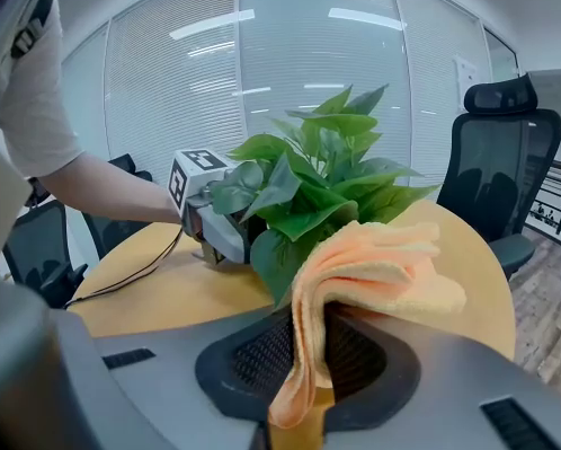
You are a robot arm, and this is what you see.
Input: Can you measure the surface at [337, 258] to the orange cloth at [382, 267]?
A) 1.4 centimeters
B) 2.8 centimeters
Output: B
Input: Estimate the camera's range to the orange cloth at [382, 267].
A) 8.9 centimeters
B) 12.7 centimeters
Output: A
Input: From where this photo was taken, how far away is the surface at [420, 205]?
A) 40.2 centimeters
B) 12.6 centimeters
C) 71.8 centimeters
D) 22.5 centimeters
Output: A
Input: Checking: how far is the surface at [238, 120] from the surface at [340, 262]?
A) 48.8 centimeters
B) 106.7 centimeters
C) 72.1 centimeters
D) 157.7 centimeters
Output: B
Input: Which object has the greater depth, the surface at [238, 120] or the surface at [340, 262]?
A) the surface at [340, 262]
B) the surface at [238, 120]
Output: B
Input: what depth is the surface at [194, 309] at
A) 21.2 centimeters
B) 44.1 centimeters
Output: A
